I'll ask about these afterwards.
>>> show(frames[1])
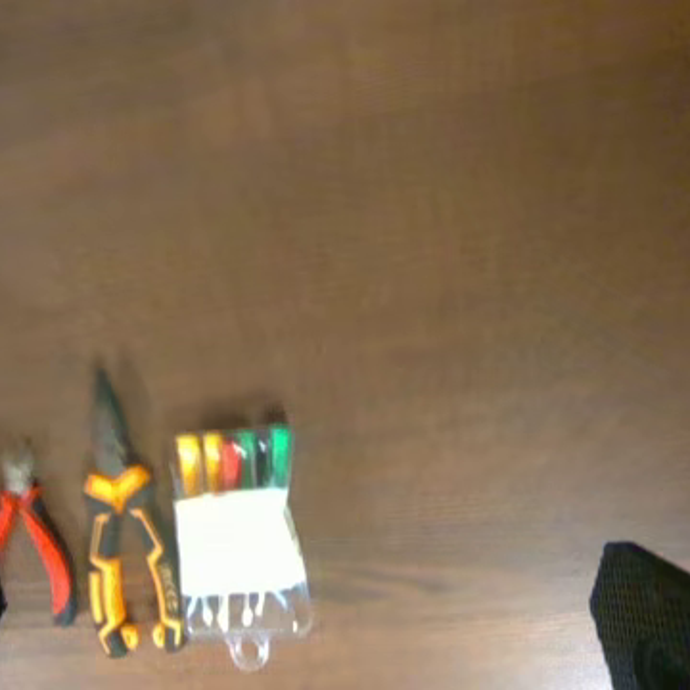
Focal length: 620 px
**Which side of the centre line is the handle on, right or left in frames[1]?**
Left

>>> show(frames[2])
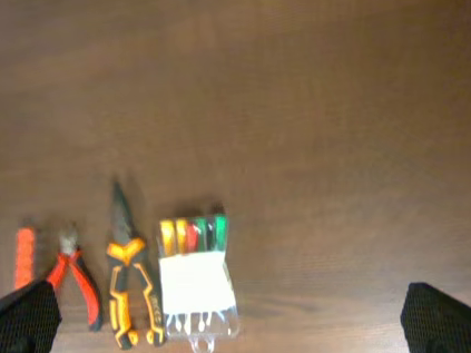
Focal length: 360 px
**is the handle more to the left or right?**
Left

